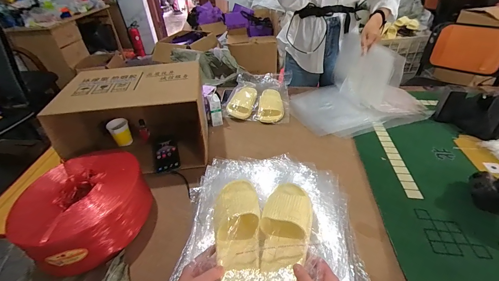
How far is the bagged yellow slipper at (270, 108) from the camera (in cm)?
103.7
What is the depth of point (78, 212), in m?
0.551
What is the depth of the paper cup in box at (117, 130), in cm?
84.0
